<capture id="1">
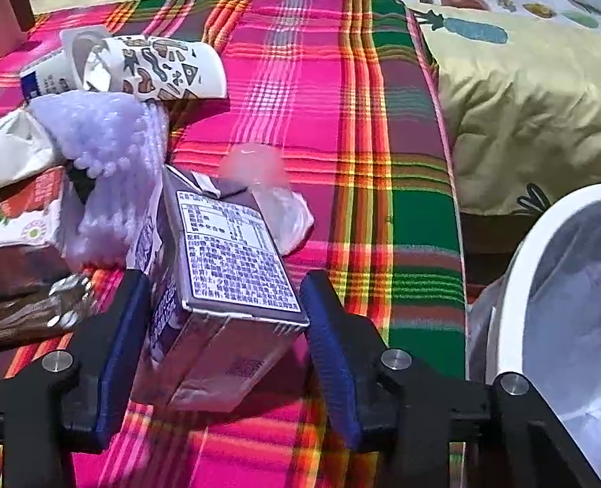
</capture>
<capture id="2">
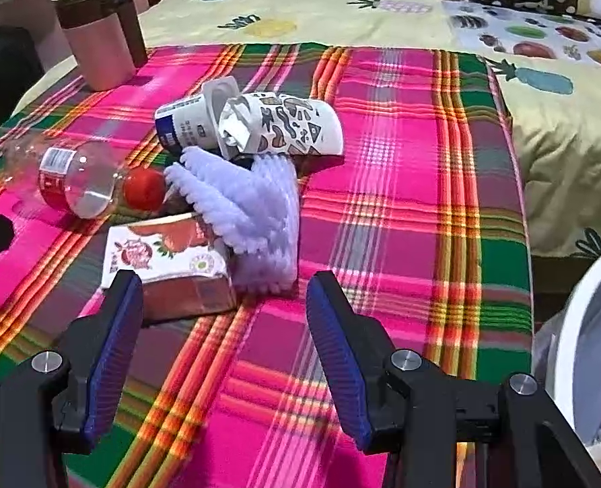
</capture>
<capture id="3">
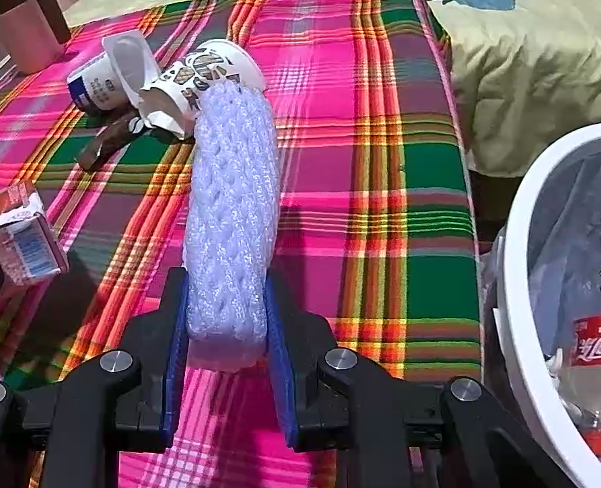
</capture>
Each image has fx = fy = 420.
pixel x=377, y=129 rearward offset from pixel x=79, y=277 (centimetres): 4.0
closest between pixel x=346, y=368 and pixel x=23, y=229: pixel x=346, y=368
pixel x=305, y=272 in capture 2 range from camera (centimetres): 24.8
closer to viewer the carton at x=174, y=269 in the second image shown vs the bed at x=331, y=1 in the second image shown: carton
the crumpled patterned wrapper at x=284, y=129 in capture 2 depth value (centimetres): 28.4
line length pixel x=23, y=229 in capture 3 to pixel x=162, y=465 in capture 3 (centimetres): 11.5
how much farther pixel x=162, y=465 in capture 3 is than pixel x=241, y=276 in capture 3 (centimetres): 3.1
